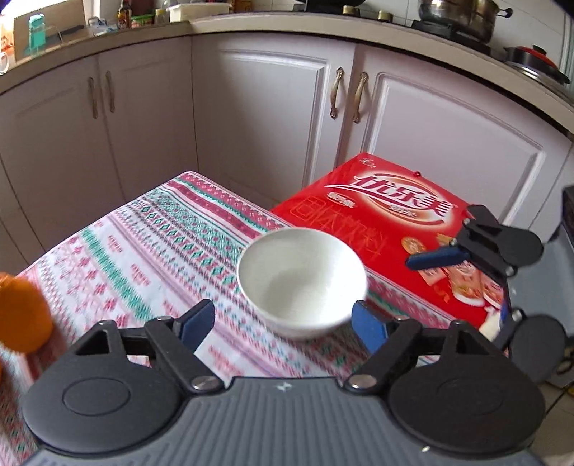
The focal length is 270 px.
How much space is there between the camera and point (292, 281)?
0.272m

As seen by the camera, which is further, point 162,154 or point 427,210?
point 162,154

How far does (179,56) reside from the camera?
739 mm

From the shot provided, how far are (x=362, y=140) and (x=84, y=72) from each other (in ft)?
2.768

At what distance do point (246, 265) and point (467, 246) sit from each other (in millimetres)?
190

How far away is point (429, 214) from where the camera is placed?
418 mm

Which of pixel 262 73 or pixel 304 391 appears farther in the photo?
pixel 262 73

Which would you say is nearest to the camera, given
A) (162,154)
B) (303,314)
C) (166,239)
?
(303,314)

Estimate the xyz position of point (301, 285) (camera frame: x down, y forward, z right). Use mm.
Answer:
(46, 274, 18)

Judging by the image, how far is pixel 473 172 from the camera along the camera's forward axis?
0.516m

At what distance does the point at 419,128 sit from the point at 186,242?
1.882 feet

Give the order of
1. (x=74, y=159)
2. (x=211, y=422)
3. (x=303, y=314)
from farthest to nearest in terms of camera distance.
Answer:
(x=74, y=159) → (x=303, y=314) → (x=211, y=422)

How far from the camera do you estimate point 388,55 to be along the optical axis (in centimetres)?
47.5

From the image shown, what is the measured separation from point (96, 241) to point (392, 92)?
0.667 m

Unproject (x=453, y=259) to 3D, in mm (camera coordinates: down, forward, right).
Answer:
(15, 192, 141)

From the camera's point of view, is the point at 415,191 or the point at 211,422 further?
the point at 415,191

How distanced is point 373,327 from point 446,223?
383 millimetres

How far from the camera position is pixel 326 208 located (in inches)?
15.44

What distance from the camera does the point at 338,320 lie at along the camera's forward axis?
0.191 meters

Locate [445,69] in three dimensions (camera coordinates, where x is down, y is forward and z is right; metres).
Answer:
(-0.380, 0.417, 0.355)

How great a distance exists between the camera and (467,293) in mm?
301

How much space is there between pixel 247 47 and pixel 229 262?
2.333 ft

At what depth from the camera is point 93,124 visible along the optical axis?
62.5 centimetres
